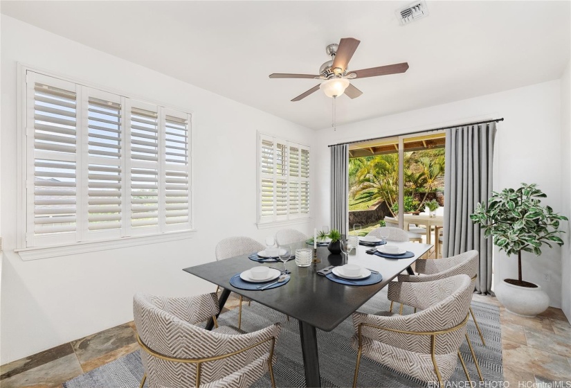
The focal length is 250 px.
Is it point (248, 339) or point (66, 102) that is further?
point (66, 102)

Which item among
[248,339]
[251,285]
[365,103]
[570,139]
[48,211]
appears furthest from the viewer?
[365,103]

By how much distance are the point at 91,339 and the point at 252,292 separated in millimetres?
1874

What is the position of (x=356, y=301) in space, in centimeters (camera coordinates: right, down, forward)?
(36, 55, 127)

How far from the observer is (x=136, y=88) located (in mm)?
2562

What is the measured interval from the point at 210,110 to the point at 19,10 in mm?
1711

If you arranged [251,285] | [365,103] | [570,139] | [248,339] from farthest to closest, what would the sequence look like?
[365,103]
[570,139]
[251,285]
[248,339]

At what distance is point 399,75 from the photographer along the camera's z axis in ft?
8.89

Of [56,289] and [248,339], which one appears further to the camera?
[56,289]

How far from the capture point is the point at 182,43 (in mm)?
2188

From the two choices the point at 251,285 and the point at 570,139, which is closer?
the point at 251,285

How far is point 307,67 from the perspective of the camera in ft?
8.22

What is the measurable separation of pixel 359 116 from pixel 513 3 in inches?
96.6

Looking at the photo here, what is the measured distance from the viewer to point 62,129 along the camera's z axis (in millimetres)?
2092

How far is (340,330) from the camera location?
235cm

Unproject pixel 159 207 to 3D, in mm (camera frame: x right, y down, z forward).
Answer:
(-1363, 146, 2703)

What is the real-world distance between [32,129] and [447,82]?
13.3 ft

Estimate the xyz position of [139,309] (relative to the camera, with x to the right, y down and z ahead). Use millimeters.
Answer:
(-611, 482, 1045)

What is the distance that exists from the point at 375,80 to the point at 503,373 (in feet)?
9.24

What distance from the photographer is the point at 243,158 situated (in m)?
3.63

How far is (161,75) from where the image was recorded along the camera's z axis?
9.04 feet

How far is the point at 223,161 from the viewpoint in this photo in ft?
11.0

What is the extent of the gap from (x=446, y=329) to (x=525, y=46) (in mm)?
2579
